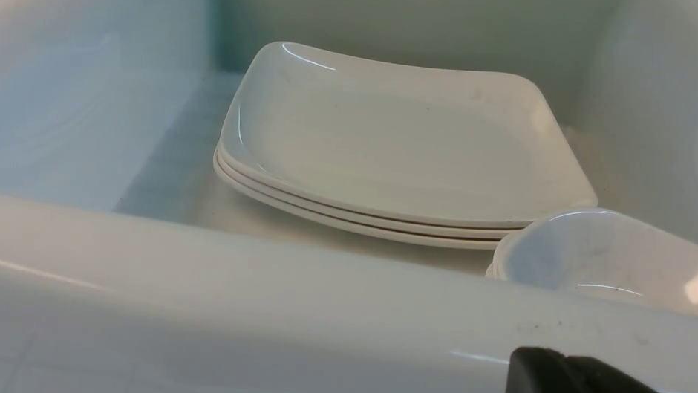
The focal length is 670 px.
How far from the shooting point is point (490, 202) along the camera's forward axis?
1.434ft

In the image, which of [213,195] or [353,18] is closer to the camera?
[213,195]

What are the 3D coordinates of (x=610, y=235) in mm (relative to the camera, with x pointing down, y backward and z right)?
(20, -347, 131)

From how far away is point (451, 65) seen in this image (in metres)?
0.60

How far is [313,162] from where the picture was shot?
44.1cm

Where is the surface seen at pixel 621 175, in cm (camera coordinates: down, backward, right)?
(-1.5, -50.9, 20.0)

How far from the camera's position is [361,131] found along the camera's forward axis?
49.4 cm

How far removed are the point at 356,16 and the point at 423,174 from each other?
0.20m

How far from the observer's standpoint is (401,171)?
1.493ft

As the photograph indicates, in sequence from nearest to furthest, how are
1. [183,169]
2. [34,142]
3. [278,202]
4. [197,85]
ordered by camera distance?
[34,142] → [278,202] → [183,169] → [197,85]

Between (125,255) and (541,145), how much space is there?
421 millimetres

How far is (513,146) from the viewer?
0.51 meters

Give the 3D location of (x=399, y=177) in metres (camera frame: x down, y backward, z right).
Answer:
(-0.013, -0.449, 0.034)

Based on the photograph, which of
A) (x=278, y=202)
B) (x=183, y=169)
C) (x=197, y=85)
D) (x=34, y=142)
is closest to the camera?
(x=34, y=142)

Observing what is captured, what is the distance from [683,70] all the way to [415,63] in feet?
0.72

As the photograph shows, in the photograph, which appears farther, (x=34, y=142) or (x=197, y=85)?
(x=197, y=85)

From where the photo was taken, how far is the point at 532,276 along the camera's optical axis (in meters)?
0.32

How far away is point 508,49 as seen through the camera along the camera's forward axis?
23.34 inches

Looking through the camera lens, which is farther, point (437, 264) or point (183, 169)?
point (183, 169)

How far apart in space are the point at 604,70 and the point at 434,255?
11.19 inches

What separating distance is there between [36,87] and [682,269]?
0.32 metres

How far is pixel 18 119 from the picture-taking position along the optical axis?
0.29m

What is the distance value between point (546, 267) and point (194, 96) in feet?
1.11
